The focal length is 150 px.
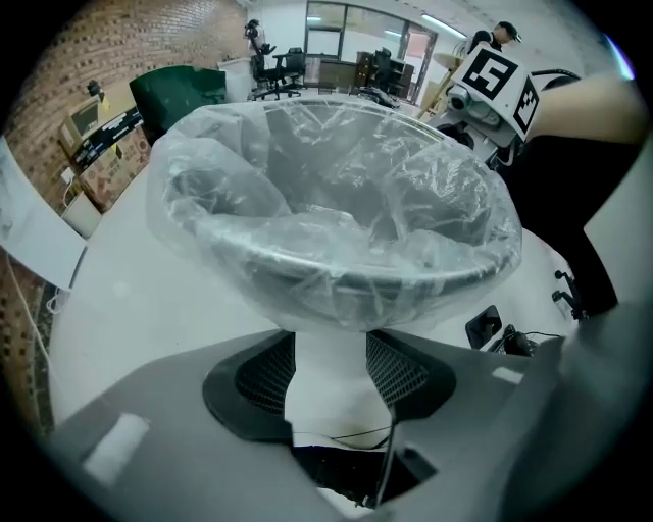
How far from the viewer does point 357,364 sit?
26.2cm

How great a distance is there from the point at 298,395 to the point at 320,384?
4.7 centimetres

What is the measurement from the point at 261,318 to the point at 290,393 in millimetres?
157

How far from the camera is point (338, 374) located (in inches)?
9.85

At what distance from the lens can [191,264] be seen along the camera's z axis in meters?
0.328

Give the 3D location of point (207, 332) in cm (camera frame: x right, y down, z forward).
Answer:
(-25.7, 16.4, 25.7)

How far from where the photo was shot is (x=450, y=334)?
11.77 inches

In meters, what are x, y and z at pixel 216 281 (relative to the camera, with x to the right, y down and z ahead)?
(-0.266, 0.062, 0.317)

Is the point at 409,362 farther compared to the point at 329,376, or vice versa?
the point at 329,376

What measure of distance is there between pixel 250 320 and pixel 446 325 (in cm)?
45.8

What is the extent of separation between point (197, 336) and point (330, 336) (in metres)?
0.285

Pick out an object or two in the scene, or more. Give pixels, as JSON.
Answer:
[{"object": "clear trash bag", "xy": [336, 220]}]

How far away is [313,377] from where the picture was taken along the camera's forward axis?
24.5 centimetres

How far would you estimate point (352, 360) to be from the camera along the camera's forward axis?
0.265 m

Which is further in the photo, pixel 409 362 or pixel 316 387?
pixel 316 387

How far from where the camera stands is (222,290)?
1.016 feet

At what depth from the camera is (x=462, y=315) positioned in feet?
1.067
